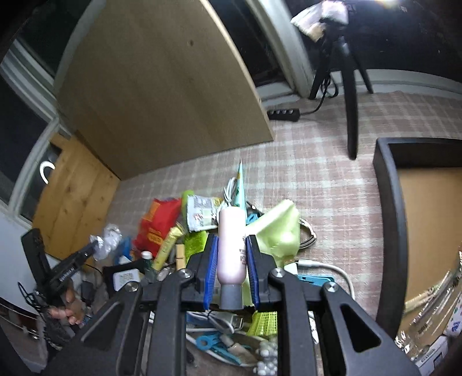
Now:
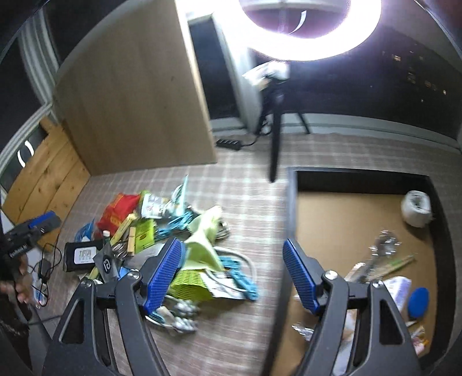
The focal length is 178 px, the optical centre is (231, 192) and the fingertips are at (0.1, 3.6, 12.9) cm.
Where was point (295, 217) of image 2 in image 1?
[403, 206]
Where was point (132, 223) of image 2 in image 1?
[178, 240]
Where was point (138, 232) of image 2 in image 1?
[188, 252]
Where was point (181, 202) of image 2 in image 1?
[241, 201]
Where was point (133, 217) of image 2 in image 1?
[178, 233]
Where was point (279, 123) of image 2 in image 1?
[353, 81]
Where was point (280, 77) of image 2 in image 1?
[341, 21]
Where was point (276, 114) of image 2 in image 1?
[346, 69]
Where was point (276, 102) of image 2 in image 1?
[344, 53]
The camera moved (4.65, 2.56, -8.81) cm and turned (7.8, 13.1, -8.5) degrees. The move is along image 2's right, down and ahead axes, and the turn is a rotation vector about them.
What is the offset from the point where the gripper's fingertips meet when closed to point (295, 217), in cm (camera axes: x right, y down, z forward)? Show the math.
In image 1: (403, 206)
Lens distortion: too large to triangulate
Estimated depth ≈ 22.4 cm
Right of the camera ≈ 8.5 cm
Down from the camera ≈ 3.3 cm
From the fingertips = (right, down, depth) - fingertips = (8.5, 3.3, 22.4) - (0.1, 3.6, 12.9) = (8.4, -0.3, 9.5) cm
Between the fingers? no
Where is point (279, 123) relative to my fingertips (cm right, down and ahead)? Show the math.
In image 1: (353, 81)
Lens distortion: too large to triangulate
Estimated depth ≈ 28.8 cm
Right of the camera ≈ 8.5 cm
Down from the camera ≈ -12.1 cm
From the fingertips = (right, down, depth) - fingertips = (8.5, -12.1, 28.8) - (0.1, 3.6, 12.9) = (8.4, -15.7, 15.9) cm
Between the fingers? no
